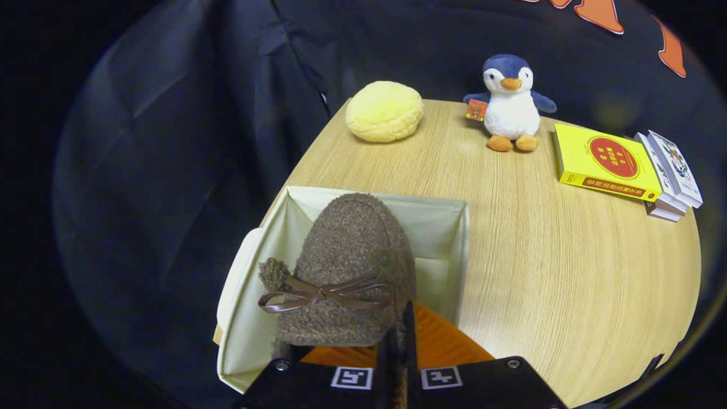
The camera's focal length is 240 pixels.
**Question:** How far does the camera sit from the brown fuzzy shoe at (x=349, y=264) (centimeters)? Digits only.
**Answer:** 13.9

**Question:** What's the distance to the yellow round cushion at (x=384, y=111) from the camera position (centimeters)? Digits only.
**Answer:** 42.2

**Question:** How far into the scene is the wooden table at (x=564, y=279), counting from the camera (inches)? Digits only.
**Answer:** 9.9

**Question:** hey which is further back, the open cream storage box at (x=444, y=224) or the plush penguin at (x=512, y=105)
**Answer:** plush penguin

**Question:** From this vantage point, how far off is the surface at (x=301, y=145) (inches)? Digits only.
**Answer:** 38.8

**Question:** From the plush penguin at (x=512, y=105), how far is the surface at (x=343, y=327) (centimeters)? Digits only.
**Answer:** 47.9

